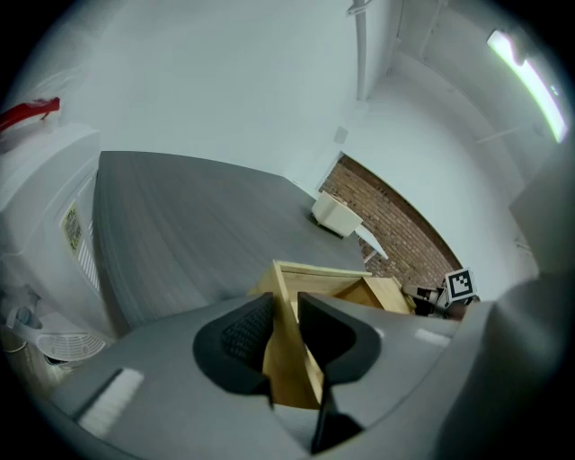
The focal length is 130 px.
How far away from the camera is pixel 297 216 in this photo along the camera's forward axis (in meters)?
0.517

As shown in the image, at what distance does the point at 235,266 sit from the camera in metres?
0.192

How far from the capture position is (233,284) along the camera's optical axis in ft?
0.546

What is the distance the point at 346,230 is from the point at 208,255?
567mm

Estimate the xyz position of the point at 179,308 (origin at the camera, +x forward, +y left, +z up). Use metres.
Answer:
(0.106, 0.107, -0.080)

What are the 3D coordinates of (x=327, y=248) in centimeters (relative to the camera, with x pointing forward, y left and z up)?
(43.4, -14.0, -5.9)

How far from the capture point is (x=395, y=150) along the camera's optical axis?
1318 mm

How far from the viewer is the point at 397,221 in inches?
64.32

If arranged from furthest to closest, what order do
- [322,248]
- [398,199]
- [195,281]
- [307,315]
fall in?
1. [398,199]
2. [322,248]
3. [195,281]
4. [307,315]

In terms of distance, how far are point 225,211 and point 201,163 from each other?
30.8cm

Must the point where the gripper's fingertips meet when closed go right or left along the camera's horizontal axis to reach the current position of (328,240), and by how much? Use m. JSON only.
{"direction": "right", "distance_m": 0.158}

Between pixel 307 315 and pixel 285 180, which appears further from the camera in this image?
pixel 285 180

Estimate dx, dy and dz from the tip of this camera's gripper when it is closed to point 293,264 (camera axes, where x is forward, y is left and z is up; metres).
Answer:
(0.022, 0.000, 0.020)

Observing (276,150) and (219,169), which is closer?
(219,169)

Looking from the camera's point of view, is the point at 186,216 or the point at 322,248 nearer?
the point at 186,216

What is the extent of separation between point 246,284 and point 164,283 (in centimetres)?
10.2

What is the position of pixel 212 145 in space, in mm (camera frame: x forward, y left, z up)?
(470, 300, 355)

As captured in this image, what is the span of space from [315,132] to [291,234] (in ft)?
3.871

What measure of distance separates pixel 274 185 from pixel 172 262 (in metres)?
0.658

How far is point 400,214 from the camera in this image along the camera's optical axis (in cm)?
159.6

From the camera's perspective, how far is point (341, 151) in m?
1.612

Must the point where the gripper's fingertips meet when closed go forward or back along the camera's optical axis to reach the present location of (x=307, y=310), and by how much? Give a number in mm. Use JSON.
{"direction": "back", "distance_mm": 24}

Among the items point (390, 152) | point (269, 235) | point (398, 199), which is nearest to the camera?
point (269, 235)

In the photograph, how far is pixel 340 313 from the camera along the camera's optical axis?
0.206ft

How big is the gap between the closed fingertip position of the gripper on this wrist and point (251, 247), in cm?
15.2

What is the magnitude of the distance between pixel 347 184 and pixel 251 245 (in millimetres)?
1973

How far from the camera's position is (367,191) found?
1.724m
